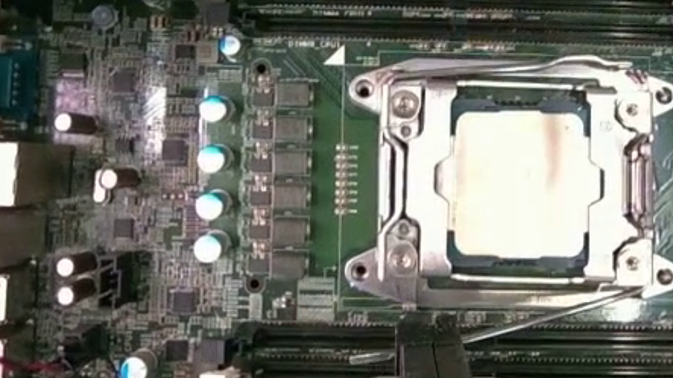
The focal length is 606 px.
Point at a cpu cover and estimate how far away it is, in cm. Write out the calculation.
Pixel: (418, 184)
Endpoints: (378, 183), (653, 183)
Span in the image = 653 - 378 = 275 px
Actual span ~ 8.4 cm
Distance from the camera = focal length * actual span / span in the image = 606 * 8.4 / 275 = 18.5 cm
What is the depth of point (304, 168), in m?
0.18
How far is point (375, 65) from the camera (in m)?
0.19
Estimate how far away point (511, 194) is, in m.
0.18
